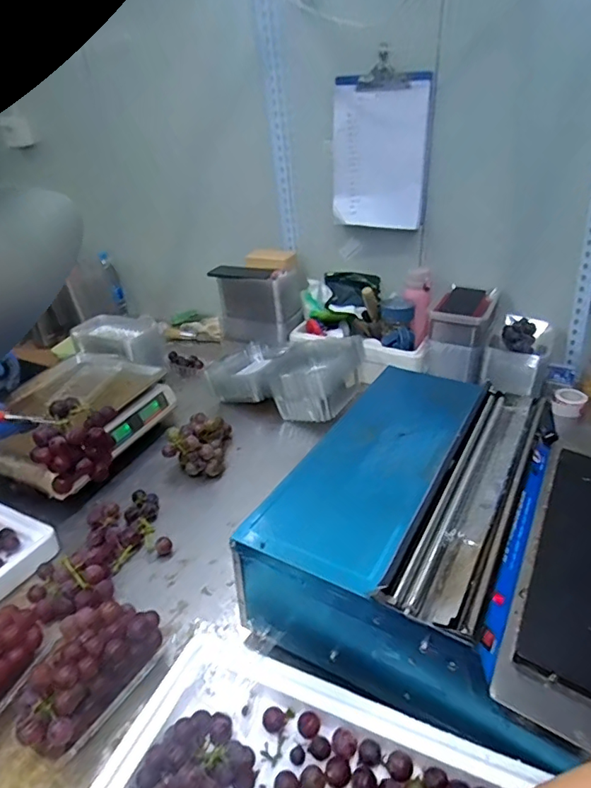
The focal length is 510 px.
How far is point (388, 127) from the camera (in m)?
1.136
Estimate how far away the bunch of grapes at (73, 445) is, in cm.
76.2
